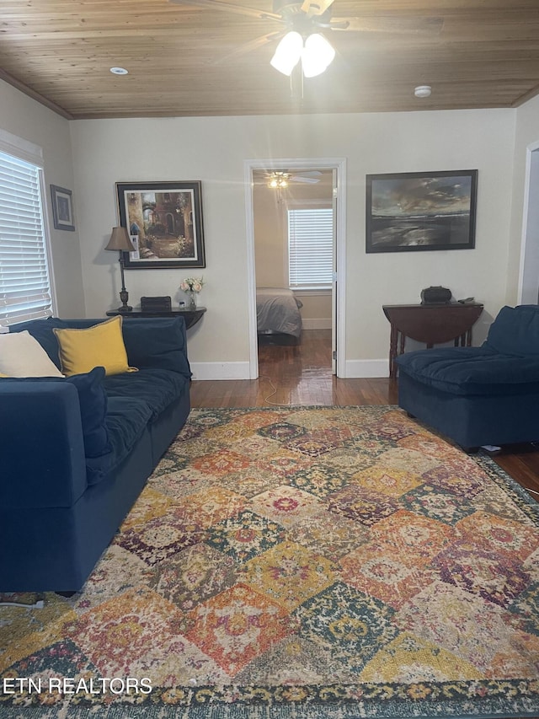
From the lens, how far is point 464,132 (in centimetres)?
456

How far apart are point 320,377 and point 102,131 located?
3050 mm

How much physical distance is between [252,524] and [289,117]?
3.71 metres

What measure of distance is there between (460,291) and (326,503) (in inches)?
124

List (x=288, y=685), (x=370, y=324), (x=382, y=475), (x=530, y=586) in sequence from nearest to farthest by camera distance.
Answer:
(x=288, y=685) → (x=530, y=586) → (x=382, y=475) → (x=370, y=324)

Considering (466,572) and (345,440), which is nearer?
(466,572)

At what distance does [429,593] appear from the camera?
1.76 meters

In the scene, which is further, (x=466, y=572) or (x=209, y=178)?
(x=209, y=178)

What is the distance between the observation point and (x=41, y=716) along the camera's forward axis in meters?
1.32

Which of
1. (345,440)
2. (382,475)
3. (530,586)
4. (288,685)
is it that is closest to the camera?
(288,685)

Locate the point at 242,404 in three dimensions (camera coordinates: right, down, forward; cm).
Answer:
(-22, 37, 412)

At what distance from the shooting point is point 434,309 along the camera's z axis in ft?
14.8

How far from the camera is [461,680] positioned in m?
1.40

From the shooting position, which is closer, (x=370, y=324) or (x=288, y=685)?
(x=288, y=685)

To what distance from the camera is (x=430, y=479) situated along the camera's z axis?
105 inches

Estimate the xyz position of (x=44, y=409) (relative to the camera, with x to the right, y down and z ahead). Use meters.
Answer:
(-0.73, 0.16, 1.62)

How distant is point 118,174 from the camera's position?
15.2 ft

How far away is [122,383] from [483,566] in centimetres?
203

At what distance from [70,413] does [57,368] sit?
1295mm

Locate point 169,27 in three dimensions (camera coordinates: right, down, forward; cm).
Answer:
(-56, -186, 281)

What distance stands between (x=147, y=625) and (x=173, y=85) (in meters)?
3.59

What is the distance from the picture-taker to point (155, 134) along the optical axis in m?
4.56

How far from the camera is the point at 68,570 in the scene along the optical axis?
1730 millimetres
